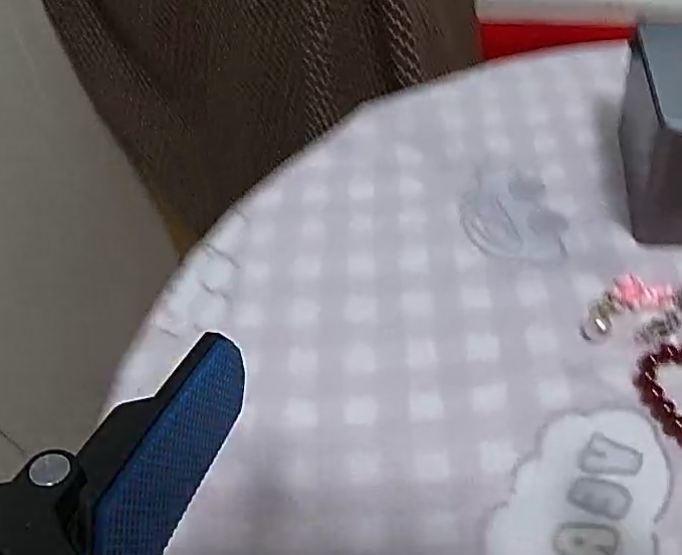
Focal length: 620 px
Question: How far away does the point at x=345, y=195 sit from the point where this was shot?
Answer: 30.4 cm

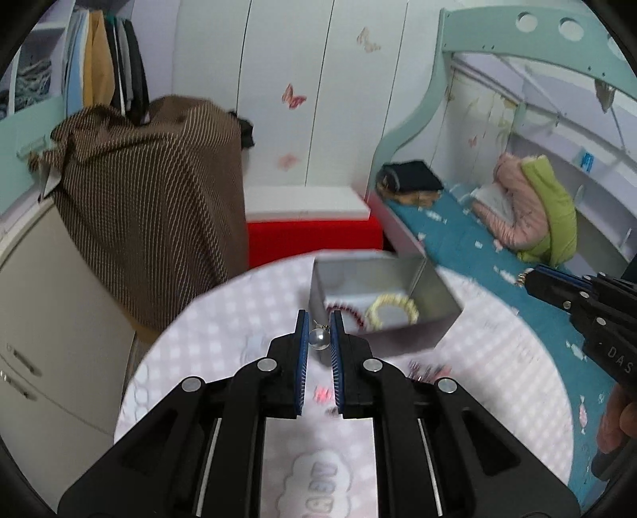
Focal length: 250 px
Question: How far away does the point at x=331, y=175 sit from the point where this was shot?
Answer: 132.7 cm

